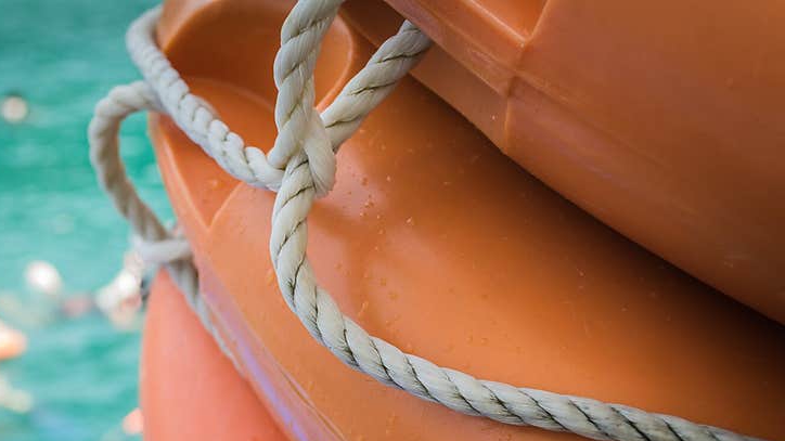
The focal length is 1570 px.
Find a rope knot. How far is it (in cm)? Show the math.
Pixel: (319, 154)
Edges: (312, 107), (325, 194)
Span in the image = √((325 - 312)² + (194 - 107)²) = 88 px
True span ≈ 5.6 cm
Depth = focal length · true span / span in the image = 1570 · 5.6 / 88 = 99.9 cm
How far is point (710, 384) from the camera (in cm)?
98.4
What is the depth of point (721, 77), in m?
0.877
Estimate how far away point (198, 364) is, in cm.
129.9
